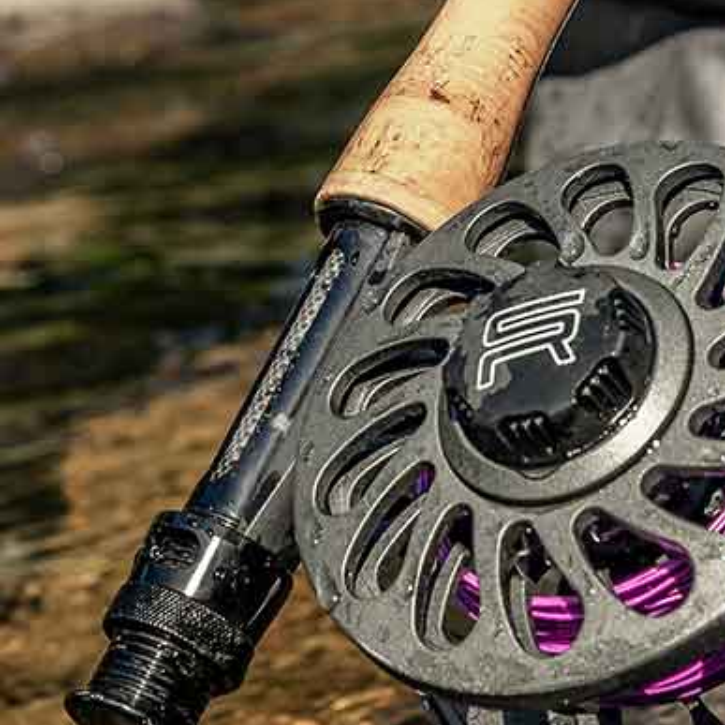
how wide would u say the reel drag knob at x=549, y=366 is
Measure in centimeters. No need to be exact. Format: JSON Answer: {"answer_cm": 3}
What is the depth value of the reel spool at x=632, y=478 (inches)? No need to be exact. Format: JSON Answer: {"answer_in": 27}
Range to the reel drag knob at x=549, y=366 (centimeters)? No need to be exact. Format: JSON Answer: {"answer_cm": 70}
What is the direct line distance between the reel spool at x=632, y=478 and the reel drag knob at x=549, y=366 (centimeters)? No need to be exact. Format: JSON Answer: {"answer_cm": 2}
